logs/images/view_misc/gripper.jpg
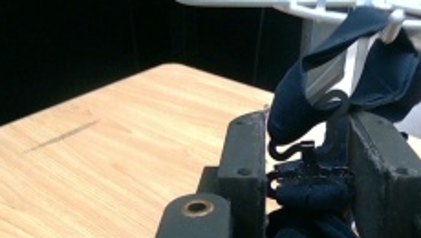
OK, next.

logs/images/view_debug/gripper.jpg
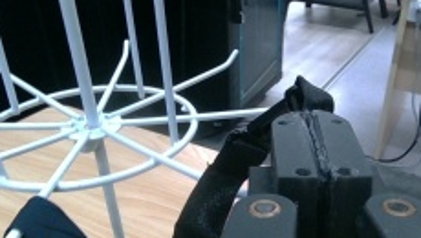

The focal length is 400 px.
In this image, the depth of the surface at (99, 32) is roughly 1.50 m.
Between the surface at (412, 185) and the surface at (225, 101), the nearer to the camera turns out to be the surface at (412, 185).
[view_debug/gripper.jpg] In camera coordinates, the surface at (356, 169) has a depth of 0.08 m.
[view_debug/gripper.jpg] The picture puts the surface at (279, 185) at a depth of 0.08 m.
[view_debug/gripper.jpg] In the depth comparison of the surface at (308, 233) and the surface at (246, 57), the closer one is the surface at (308, 233).
